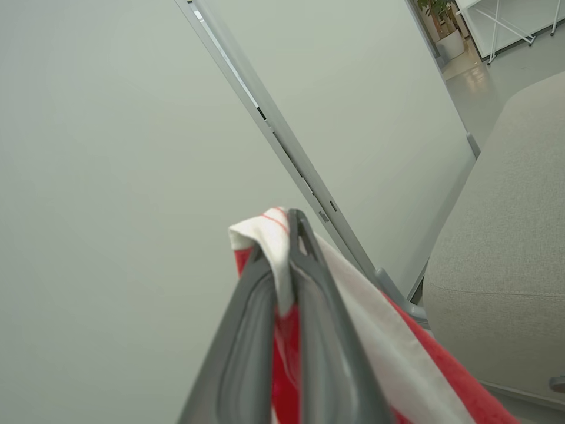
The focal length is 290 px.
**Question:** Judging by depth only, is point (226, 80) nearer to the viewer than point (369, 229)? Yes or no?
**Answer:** yes

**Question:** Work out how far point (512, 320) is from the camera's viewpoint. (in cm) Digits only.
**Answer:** 46

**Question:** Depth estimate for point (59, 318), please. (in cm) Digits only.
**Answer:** 45

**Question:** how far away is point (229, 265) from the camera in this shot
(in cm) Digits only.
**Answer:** 64

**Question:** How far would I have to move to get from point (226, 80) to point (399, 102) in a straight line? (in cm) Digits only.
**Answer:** 69

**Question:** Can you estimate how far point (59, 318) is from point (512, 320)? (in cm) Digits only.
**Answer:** 76

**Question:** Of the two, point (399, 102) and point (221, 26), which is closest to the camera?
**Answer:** point (221, 26)

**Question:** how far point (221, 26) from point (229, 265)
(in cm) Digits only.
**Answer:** 55

